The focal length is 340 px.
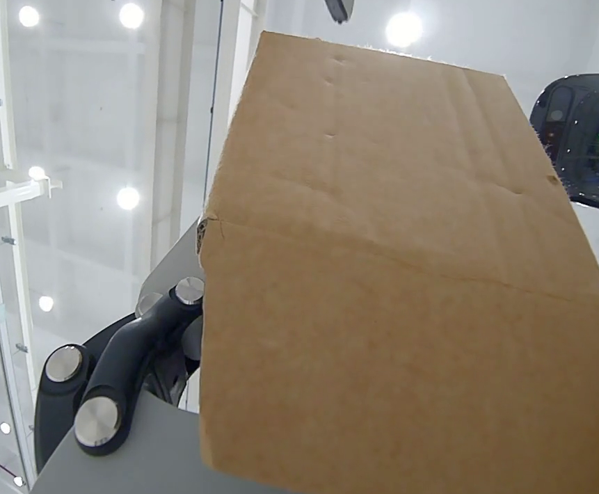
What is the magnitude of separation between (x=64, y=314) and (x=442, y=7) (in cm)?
552.9

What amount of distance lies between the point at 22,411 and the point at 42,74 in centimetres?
485.9

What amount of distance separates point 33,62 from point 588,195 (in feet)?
15.236

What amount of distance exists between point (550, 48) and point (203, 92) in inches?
110.55

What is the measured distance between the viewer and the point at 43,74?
9.896 feet

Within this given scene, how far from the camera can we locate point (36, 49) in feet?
9.595

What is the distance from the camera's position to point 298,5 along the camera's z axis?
2.612 m

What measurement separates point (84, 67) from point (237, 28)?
1855 mm

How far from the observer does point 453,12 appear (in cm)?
263.3

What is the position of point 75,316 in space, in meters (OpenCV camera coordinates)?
(-3.044, 0.983, 4.174)

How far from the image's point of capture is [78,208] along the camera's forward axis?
3549 millimetres

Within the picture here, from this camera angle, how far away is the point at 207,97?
2.757 m

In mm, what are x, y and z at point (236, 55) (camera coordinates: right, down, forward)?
(-515, -1513, 2440)

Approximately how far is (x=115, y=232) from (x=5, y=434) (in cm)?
450.2

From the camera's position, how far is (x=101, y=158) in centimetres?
322.9

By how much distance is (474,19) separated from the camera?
262.4 centimetres

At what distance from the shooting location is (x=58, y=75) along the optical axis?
2.985 meters

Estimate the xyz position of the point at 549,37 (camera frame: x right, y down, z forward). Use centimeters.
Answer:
(189.9, -155.7, 253.3)
